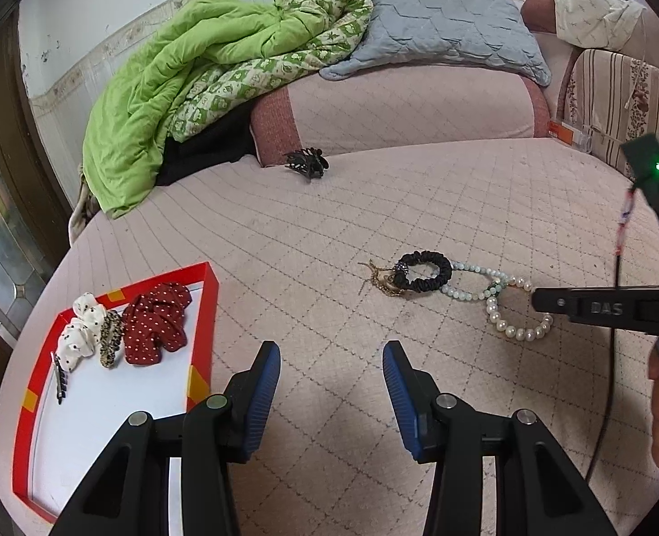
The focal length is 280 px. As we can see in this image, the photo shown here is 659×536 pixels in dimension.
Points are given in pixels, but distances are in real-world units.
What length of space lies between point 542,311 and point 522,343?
1.20 inches

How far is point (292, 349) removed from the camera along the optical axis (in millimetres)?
206

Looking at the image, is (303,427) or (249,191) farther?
(249,191)

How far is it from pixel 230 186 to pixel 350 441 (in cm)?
47.5

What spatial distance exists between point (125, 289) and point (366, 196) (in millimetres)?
328

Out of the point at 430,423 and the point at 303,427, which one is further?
the point at 303,427

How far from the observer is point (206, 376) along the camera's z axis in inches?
7.26

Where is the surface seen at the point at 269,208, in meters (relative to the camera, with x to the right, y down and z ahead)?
(-0.087, -0.087, 0.391)

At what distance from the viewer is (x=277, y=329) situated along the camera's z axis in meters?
0.224

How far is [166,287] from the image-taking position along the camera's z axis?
0.223m

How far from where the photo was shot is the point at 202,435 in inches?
2.34

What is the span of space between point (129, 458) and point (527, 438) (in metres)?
0.106

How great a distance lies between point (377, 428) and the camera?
149 millimetres

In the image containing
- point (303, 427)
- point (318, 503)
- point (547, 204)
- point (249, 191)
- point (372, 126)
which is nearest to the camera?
point (318, 503)

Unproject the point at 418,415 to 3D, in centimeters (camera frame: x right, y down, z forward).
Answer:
(2.5, 4.1, 6.7)

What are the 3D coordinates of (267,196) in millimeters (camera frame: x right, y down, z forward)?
(-100, -114, 426)

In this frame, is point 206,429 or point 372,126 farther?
point 372,126

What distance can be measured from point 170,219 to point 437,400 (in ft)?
1.599

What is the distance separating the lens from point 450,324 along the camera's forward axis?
0.655 feet

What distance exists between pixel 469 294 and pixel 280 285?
173 mm

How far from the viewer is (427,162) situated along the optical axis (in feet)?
1.421

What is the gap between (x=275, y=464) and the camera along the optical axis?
13.7 centimetres

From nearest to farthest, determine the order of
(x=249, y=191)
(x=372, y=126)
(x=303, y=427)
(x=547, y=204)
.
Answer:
(x=303, y=427), (x=547, y=204), (x=249, y=191), (x=372, y=126)
